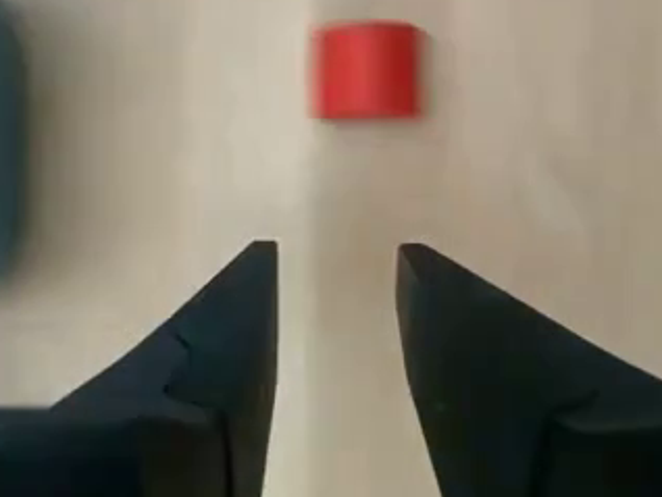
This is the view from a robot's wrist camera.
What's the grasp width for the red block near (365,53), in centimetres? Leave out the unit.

3.4

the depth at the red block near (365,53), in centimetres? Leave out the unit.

21.7

